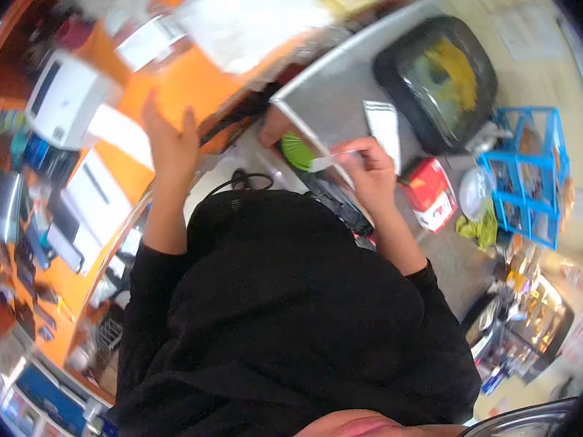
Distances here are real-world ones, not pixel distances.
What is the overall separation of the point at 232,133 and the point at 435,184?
0.920 meters

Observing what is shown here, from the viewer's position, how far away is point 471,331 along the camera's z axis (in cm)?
71.9

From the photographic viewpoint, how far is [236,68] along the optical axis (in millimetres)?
400

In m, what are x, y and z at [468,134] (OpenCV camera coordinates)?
(0.529, -0.248, 0.481)

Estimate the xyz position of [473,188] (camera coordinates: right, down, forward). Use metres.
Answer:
(0.597, -0.095, 0.552)

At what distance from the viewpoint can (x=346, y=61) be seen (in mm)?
422

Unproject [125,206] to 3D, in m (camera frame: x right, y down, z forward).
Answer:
(-0.376, -0.027, 0.412)

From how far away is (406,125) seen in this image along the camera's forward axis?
47.6cm

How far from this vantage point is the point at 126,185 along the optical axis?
38.9 cm

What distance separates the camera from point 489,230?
24.25 inches

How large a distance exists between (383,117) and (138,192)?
2.351 feet

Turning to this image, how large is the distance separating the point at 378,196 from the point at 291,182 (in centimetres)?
99.0

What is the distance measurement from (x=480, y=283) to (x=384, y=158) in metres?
0.909

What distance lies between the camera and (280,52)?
1.302ft

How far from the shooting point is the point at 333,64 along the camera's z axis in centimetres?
42.1

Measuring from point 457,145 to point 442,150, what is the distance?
65mm

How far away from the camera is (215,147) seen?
984mm
